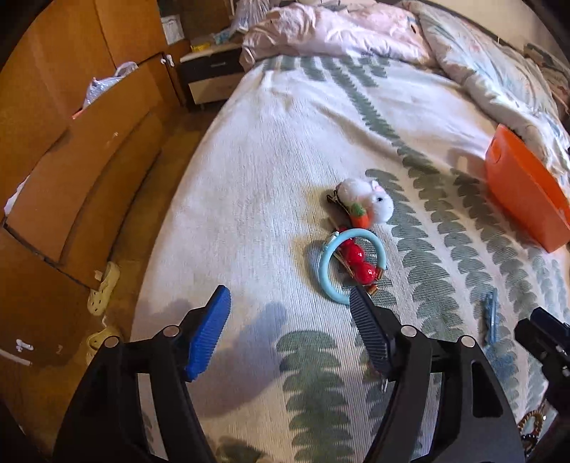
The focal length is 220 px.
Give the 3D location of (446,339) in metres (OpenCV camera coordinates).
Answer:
(0.141, 0.095, 0.139)

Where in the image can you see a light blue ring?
(351, 270)

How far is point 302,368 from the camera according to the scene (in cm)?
14.1

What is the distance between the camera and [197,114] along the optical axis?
4.070ft

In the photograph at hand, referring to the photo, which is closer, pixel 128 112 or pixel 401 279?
pixel 401 279

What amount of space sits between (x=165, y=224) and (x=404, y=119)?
415mm

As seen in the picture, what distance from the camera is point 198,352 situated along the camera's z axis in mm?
69

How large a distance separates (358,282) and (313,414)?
0.375 ft

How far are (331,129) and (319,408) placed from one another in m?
0.329

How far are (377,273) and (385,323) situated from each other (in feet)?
0.333

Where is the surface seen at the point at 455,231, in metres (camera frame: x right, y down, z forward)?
(0.190, -0.001, 0.195)

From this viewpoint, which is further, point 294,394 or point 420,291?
point 420,291

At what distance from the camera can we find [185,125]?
3.841ft

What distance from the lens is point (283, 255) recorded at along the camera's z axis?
0.624 ft

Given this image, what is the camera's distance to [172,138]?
3.605 ft

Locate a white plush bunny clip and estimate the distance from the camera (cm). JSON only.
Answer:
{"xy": [367, 204], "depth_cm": 18.2}

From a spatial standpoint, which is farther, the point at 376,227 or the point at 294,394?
the point at 376,227

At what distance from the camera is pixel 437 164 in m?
0.228

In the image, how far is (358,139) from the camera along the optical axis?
10.94 inches
